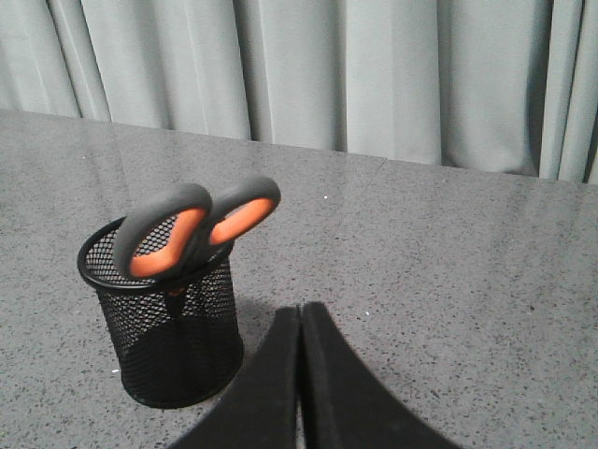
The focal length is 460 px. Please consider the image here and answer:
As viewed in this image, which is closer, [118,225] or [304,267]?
[118,225]

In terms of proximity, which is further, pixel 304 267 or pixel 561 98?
pixel 561 98

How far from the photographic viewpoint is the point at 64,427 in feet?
0.904

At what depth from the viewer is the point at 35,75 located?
826 mm

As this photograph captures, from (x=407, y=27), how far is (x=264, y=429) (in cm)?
56.2

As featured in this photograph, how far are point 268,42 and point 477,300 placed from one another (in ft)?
1.441

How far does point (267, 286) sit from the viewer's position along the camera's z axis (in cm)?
38.8

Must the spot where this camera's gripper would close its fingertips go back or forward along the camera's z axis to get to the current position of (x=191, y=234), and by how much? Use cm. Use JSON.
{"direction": "forward", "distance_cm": 10.3}

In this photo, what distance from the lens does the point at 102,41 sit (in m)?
0.733

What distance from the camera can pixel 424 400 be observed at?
11.21 inches

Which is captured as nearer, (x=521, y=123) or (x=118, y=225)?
(x=118, y=225)

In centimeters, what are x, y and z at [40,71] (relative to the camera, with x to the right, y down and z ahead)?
(-45.6, -24.9, 80.4)

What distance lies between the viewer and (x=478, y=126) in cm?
61.1

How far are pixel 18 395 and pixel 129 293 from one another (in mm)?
135

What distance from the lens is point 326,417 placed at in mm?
67

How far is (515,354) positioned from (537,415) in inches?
1.89

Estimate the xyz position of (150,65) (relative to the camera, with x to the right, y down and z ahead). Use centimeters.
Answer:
(-24.3, -24.0, 73.8)

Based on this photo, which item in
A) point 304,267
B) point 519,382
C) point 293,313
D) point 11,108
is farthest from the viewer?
point 11,108

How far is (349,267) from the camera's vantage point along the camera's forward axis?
411 mm

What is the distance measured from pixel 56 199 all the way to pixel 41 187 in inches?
2.06

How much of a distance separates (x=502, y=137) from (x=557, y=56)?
12.1 cm

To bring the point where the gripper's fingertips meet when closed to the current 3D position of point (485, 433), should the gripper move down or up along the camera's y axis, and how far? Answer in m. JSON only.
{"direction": "down", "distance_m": 0.093}

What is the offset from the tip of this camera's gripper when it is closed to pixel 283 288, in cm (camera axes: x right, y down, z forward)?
(-1.7, 3.1, 26.9)

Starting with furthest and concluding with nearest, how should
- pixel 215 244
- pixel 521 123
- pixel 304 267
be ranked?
pixel 521 123
pixel 304 267
pixel 215 244

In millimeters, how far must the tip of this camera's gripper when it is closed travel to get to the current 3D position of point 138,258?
137

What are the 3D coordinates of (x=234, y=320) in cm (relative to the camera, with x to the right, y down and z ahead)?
(-4.5, 6.9, 30.1)

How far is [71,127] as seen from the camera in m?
0.788
